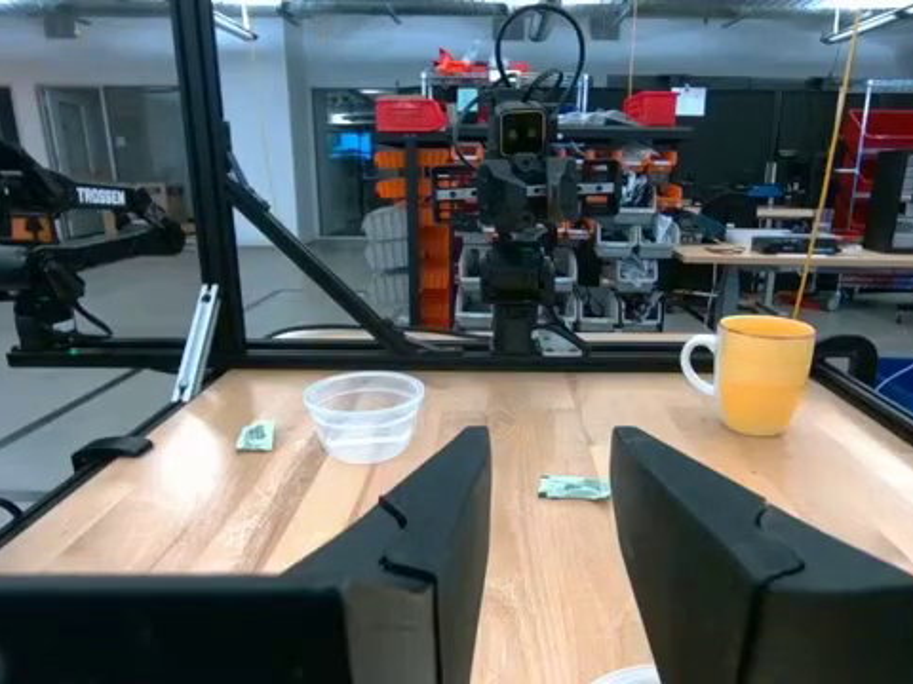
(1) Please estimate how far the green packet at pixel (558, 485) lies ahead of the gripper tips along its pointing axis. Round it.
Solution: around 32 cm
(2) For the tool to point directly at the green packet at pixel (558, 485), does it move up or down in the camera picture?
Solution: down
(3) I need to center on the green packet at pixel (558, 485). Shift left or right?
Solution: right
